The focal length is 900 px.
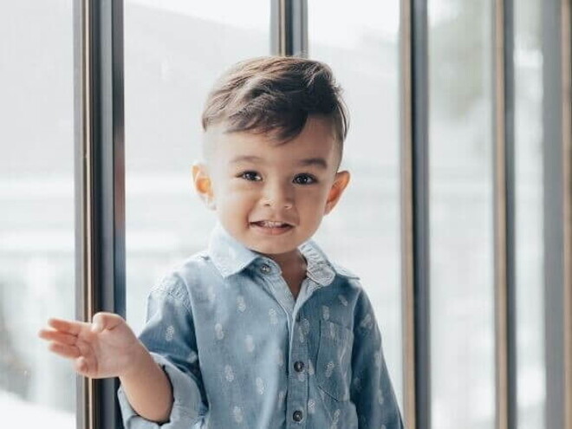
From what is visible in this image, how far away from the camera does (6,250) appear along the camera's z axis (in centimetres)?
143

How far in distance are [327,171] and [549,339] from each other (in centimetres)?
148

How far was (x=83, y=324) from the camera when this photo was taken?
118 centimetres

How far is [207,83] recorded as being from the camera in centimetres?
184

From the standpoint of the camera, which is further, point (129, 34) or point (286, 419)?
point (129, 34)

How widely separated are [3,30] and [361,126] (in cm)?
112

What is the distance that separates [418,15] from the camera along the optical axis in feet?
8.02

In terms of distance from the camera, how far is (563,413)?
2580 millimetres

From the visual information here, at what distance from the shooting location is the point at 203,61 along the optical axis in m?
1.84

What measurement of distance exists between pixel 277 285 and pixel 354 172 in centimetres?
102

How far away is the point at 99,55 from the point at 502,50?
1467 mm

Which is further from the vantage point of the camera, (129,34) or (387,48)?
(387,48)

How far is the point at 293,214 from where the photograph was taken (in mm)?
1366

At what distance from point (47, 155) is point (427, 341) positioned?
52.6 inches

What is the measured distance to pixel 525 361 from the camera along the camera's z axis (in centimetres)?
269

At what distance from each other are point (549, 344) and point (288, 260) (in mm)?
1459

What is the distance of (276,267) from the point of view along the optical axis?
4.53 feet

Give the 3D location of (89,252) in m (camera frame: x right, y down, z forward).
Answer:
(-0.33, 0.06, 1.51)

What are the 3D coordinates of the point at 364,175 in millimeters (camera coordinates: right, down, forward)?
(205, -102, 2363)

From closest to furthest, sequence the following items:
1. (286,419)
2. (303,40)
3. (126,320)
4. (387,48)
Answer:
1. (286,419)
2. (126,320)
3. (303,40)
4. (387,48)

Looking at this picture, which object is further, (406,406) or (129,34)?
(406,406)

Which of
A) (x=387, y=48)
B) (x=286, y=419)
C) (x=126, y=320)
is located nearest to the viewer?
(x=286, y=419)

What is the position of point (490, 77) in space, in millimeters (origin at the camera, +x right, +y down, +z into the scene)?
(604, -404, 2664)
